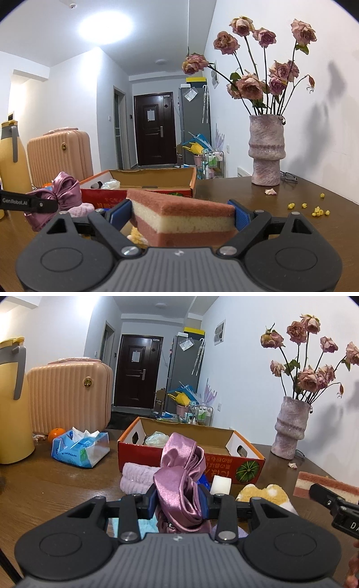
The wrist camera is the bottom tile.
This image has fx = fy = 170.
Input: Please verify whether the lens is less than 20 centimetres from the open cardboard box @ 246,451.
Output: nope
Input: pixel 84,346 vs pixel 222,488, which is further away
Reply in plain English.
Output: Of the two, pixel 84,346 and pixel 222,488, the farther is pixel 84,346.
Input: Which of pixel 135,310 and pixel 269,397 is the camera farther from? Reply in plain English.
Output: Comparing pixel 269,397 and pixel 135,310, the more distant object is pixel 135,310.
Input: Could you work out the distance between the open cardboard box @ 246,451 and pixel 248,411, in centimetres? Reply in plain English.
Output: Straight-line distance, the open cardboard box @ 246,451 to pixel 248,411: 97.3 centimetres.
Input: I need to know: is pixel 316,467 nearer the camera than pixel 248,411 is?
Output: yep
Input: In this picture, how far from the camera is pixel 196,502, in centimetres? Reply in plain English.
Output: Looking through the camera, pixel 196,502 is about 11.9 centimetres away.
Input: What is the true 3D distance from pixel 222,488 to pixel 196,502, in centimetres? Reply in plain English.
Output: The distance separating pixel 222,488 and pixel 196,502 is roughly 15.3 centimetres.
